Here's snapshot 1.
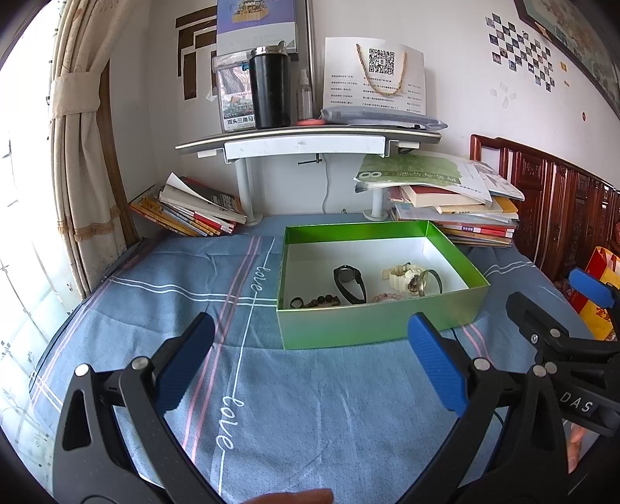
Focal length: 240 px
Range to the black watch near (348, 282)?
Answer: Around 37.7 centimeters
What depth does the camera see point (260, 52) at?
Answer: Around 29.9 centimeters
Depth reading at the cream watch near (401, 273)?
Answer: Around 36.5 centimeters
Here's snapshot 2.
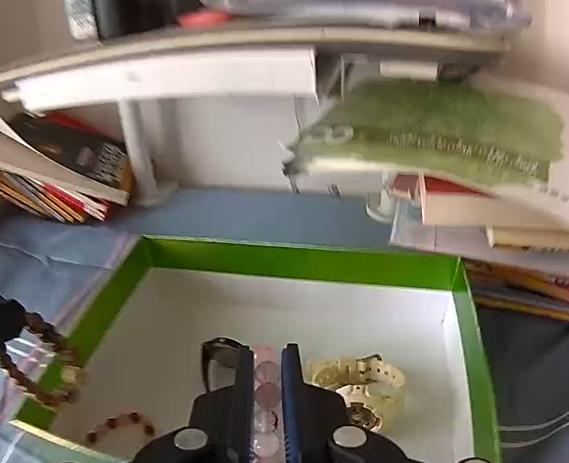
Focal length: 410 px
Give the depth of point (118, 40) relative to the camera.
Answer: Around 29.4 centimeters
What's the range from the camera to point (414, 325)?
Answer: Around 32.0 centimeters
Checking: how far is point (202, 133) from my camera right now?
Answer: Around 58.5 centimeters
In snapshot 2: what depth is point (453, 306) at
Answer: Around 30.8 centimeters
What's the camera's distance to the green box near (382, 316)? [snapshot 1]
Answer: Around 25.1 centimeters
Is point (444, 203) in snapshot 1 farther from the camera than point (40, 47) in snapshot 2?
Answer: Nope
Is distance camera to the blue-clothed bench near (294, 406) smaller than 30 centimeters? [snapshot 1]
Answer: Yep
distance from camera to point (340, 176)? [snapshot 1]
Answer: Around 63.6 centimeters
